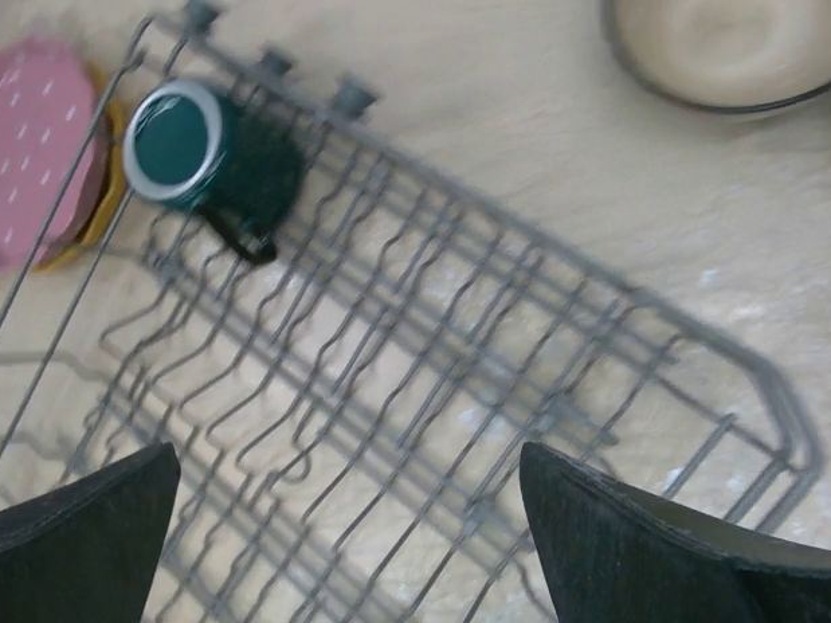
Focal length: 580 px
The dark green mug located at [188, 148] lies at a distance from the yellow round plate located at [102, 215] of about 6.5 inches.
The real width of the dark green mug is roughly 2.8 inches.
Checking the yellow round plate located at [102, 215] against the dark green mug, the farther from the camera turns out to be the yellow round plate.
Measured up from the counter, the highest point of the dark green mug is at 4.0 inches.
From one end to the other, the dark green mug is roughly 4.5 inches.
